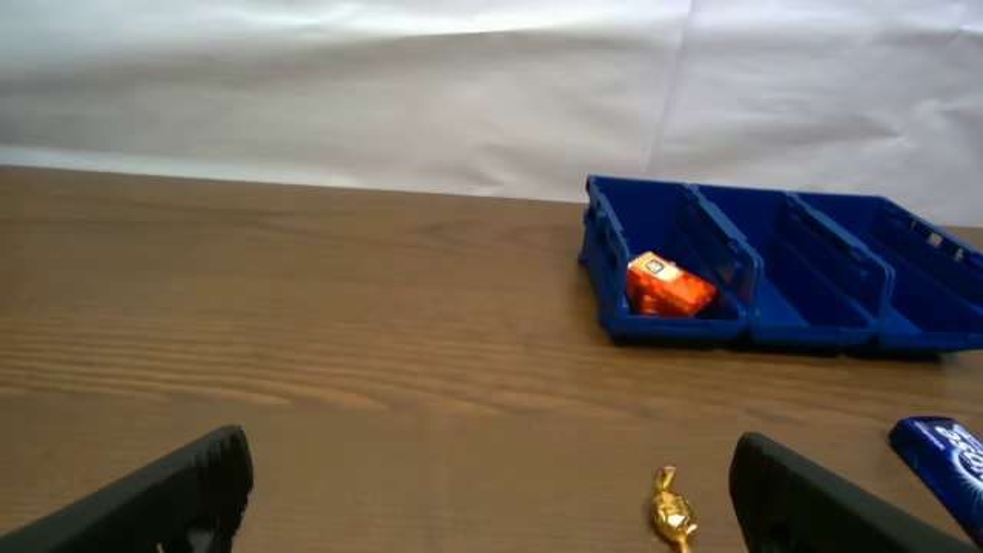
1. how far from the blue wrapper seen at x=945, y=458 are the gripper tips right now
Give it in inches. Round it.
Close to 13 inches.
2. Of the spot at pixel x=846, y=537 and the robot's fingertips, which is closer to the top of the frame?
The robot's fingertips are closer to the top edge than the spot at pixel x=846, y=537.
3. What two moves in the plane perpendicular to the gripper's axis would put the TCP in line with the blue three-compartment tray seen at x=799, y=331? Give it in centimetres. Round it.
Aligning the claw with the blue three-compartment tray seen at x=799, y=331 in the gripper frame takes 22 centimetres right and 13 centimetres down.
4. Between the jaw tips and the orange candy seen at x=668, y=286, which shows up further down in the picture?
The jaw tips are further down in the picture.
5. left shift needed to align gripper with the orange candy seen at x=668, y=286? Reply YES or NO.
NO
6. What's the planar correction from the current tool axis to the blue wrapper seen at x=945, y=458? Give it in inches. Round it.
The sideways and vertical offset from the gripper's axis to the blue wrapper seen at x=945, y=458 is 10 inches right and 6 inches down.
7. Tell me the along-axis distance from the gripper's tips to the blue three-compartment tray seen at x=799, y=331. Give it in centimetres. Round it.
26 centimetres in the pointing direction.
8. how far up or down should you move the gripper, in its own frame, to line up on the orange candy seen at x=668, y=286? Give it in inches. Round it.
For the arm to point straight at the orange candy seen at x=668, y=286, its up/down shift in the tool frame is 4 inches down.
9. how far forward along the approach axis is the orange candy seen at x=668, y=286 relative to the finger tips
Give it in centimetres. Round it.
28 centimetres ahead.
